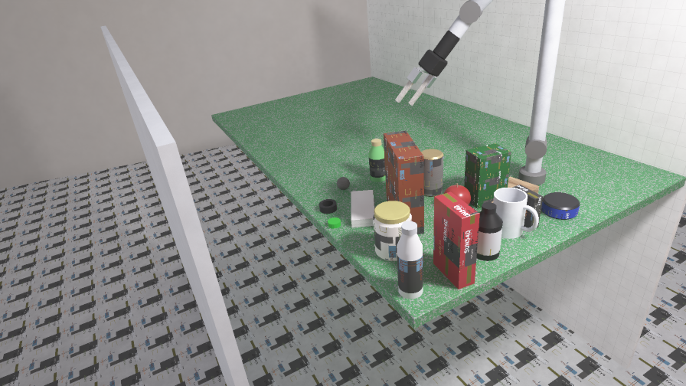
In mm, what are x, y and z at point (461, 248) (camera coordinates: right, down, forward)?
(229, 108, 830)

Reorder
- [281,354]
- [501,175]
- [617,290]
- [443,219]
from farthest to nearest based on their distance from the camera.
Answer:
[281,354] > [617,290] > [501,175] > [443,219]

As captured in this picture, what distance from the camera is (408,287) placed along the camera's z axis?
0.856m

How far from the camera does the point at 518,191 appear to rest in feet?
3.334

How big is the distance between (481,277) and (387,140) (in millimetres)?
389

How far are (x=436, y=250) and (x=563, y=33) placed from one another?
91.9 centimetres

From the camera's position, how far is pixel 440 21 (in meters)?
1.835

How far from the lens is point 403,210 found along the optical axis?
94.6 cm

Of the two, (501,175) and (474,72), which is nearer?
(501,175)

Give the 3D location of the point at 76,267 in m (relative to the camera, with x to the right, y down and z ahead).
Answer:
(-1.510, 0.422, 2.422)

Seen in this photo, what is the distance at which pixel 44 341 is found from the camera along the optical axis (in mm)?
1938

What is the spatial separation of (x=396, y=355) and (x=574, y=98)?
1.138m

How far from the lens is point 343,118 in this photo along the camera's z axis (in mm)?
1872

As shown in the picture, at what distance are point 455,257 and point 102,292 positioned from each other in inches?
79.86

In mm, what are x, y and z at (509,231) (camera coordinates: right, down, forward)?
(390, 91, 1004)

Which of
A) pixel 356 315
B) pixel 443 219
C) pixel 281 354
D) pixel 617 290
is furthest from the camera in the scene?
pixel 356 315

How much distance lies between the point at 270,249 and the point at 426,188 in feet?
4.589

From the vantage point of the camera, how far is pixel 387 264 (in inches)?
38.26

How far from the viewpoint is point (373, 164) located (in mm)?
1300

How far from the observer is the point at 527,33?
4.863ft

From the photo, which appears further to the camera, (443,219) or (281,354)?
(281,354)

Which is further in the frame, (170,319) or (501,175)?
(170,319)

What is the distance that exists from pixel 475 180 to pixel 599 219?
0.306m
